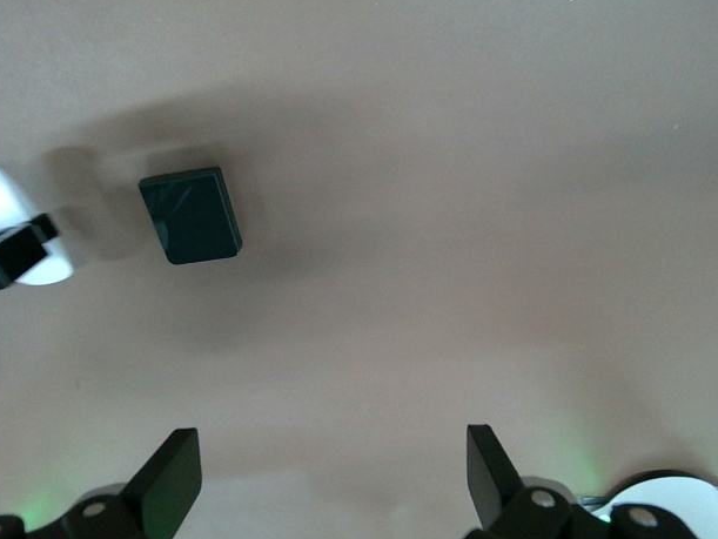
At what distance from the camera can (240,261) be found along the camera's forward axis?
0.443 meters

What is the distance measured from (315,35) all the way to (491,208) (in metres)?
0.206

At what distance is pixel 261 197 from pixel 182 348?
0.662 ft

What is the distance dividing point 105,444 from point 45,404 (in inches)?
3.41

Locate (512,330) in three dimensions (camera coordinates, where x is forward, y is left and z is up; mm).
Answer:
(467, -159, -63)

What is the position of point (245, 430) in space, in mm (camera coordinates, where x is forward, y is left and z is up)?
(553, 139, -196)

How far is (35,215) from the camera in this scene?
0.430 meters

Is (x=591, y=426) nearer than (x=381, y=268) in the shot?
No

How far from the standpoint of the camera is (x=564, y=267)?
16.96 inches

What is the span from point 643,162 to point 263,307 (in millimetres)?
373

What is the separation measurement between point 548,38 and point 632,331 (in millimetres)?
301

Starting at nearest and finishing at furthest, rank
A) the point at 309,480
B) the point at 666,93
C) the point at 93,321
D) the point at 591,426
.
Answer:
the point at 666,93 < the point at 93,321 < the point at 591,426 < the point at 309,480

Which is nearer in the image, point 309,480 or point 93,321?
point 93,321

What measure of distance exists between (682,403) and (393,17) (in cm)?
50.7

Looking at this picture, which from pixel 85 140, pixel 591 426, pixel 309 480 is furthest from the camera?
pixel 309 480

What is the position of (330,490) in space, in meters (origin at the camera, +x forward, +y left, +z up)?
(0.598, 0.037, -0.292)

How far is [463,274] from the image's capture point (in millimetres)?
439

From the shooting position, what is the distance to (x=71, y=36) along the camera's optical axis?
0.357 metres

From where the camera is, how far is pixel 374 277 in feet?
1.460

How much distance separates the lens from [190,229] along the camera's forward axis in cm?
41.1

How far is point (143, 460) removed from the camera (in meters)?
0.589

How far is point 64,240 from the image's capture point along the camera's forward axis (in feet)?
1.449

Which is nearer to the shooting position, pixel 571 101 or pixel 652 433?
pixel 571 101
